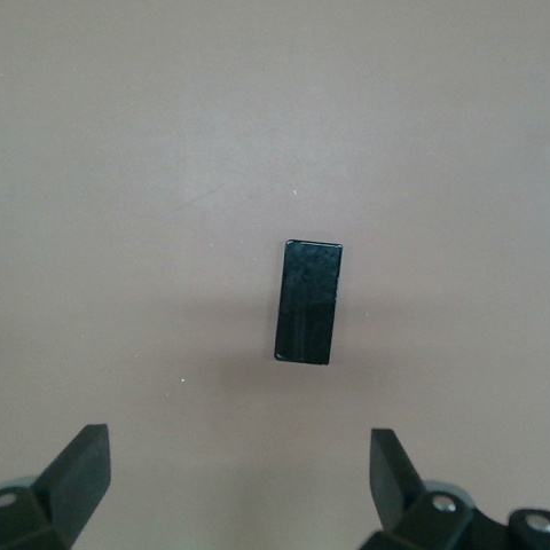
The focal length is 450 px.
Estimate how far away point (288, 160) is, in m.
0.549
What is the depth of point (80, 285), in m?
0.567
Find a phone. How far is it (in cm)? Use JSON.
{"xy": [312, 264], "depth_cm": 55.7}
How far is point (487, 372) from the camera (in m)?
0.584
